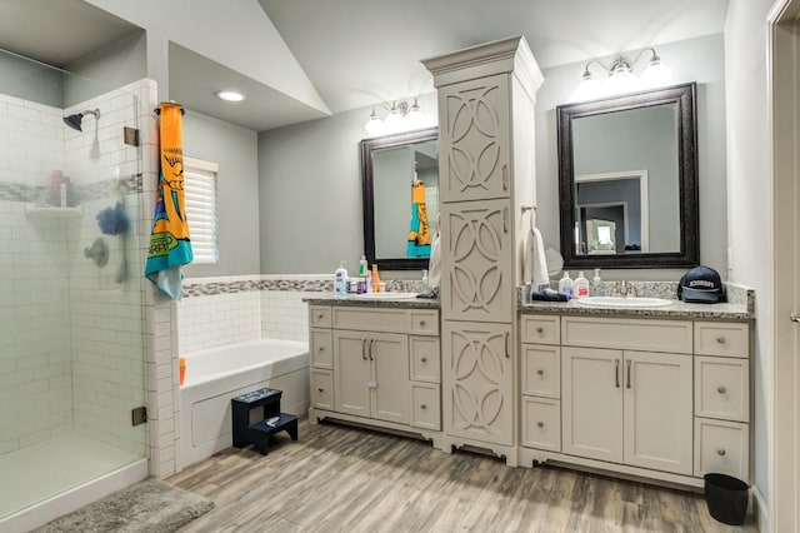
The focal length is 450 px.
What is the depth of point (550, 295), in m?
2.736
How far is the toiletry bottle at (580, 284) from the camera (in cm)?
290.9
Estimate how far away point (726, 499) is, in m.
2.029
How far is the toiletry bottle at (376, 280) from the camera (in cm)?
373.3
